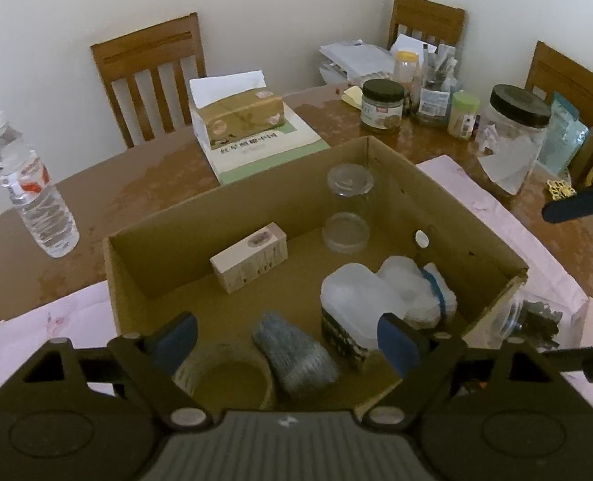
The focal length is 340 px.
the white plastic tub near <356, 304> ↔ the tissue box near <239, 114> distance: 0.359 m
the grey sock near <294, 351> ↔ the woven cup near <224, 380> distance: 0.087 m
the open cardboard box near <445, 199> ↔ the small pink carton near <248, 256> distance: 0.195 m
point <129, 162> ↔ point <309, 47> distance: 1.037 m
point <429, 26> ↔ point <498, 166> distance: 1.068 m
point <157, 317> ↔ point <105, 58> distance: 1.017 m
